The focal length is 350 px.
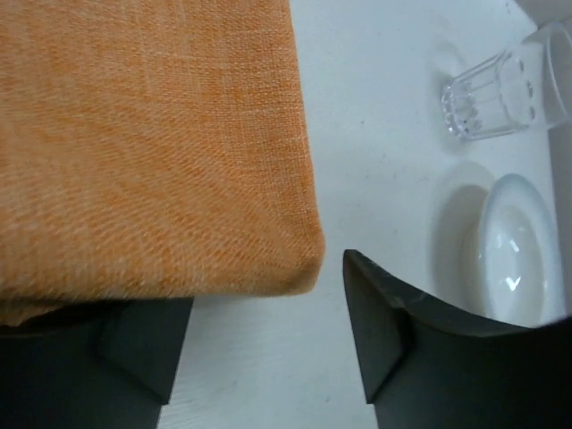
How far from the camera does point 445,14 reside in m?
0.36

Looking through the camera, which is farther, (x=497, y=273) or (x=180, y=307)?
(x=497, y=273)

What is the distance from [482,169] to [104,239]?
381 mm

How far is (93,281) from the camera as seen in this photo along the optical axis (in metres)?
0.08

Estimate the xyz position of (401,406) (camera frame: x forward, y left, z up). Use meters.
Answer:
(0.081, -0.026, -0.044)

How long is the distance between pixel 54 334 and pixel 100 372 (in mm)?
15

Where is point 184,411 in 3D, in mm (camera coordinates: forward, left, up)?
(162, 49, -90)

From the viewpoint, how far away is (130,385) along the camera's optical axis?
0.280 ft

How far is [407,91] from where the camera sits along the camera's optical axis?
297 mm

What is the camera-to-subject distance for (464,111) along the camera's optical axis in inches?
12.85

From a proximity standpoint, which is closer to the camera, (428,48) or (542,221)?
(428,48)

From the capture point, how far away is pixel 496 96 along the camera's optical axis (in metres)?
0.30

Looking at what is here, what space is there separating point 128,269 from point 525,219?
1.297 feet

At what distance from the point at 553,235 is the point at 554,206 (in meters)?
0.15

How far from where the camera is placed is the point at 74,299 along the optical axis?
8.2cm

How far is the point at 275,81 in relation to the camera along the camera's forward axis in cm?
16.3

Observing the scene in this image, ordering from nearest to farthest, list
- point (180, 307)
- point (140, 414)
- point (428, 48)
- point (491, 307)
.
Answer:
1. point (140, 414)
2. point (180, 307)
3. point (491, 307)
4. point (428, 48)
